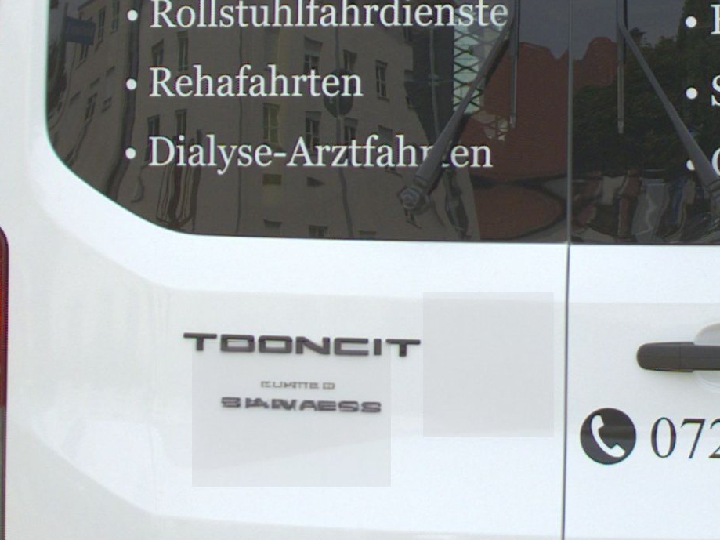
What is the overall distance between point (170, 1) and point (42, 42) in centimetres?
20

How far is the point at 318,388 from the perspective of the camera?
12.7 feet

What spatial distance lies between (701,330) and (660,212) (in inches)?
6.9

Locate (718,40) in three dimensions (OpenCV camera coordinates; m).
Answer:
(0.53, -0.34, 3.92)

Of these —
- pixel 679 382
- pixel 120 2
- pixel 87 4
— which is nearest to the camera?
pixel 679 382

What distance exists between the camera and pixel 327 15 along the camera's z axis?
395 centimetres

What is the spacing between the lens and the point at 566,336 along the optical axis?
3.68 meters

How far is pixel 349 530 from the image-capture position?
3.87 meters

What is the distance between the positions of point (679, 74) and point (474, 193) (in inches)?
13.4

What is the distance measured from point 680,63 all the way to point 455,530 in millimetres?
733

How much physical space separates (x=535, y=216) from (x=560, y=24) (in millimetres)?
279

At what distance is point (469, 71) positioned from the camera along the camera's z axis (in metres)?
3.98

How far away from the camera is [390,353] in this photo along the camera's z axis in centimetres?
387

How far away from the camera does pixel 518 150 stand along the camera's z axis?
3802 mm

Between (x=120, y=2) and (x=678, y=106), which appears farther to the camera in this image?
(x=120, y=2)

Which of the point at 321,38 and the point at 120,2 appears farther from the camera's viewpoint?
the point at 120,2

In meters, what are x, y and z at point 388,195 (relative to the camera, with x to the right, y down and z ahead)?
(0.04, -0.11, 3.89)

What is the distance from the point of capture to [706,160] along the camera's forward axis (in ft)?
12.4

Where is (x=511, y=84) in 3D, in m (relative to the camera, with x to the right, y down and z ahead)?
(0.22, -0.26, 3.80)

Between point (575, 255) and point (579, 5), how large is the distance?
1.16 feet

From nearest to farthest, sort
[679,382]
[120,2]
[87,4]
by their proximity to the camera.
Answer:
[679,382] < [87,4] < [120,2]

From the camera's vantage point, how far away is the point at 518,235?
12.5 ft
